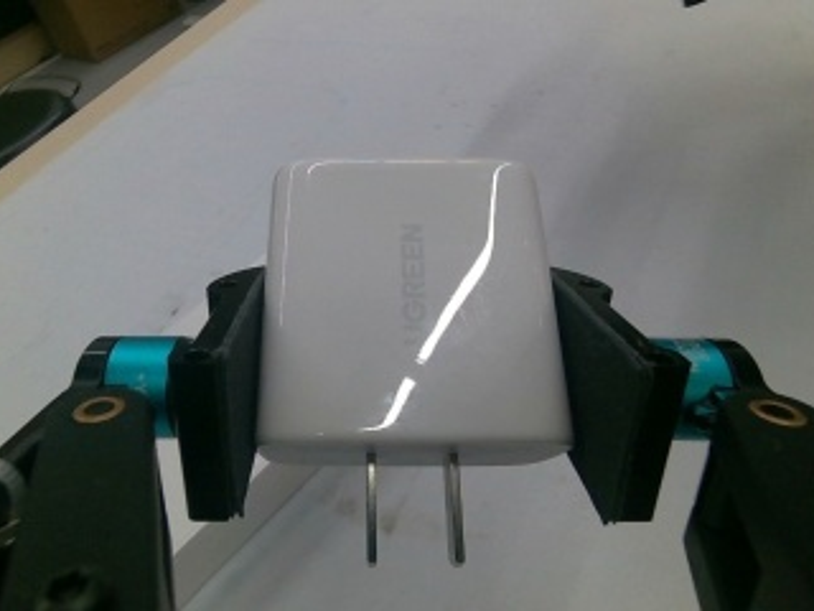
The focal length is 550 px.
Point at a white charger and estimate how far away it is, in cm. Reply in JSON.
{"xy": [410, 375], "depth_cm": 8.6}
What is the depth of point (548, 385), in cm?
8.6
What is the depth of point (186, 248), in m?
0.330
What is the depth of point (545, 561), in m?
0.188
